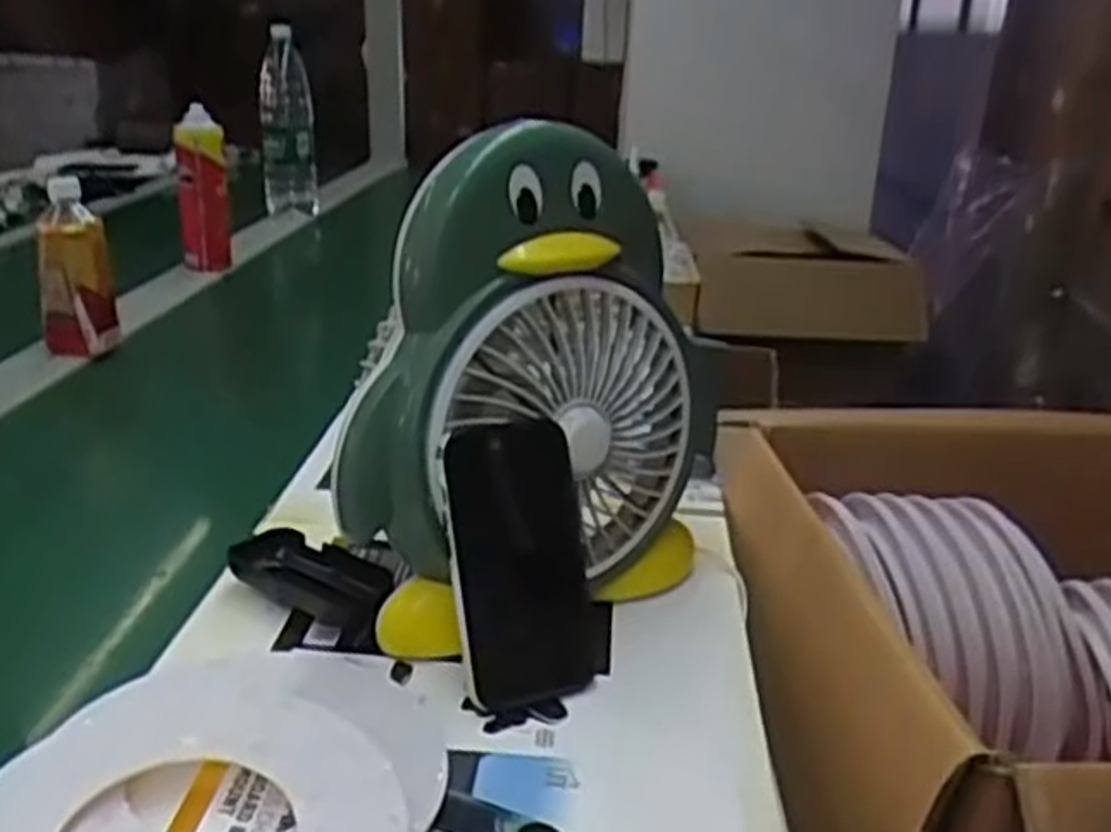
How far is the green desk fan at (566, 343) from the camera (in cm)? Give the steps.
Edges: (597, 135), (597, 597)
Actual size ≈ 27.6 cm
Size in the image = 597 − 135 = 462 px
Focal length ≈ 1080 px
Distance = focal length × actual size / size in the image = 1080 × 27.6 / 462 = 64.5 cm
